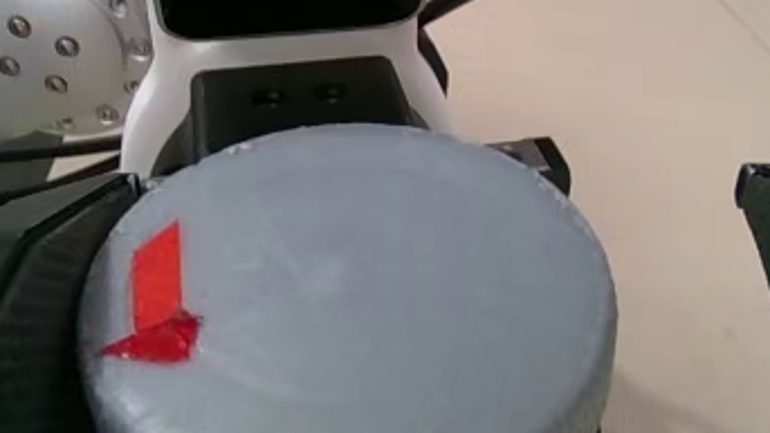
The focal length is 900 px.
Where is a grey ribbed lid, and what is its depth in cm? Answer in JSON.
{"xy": [387, 393], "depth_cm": 6.6}
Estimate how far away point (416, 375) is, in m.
0.067
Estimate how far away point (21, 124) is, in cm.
24.2
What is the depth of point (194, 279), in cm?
7.7
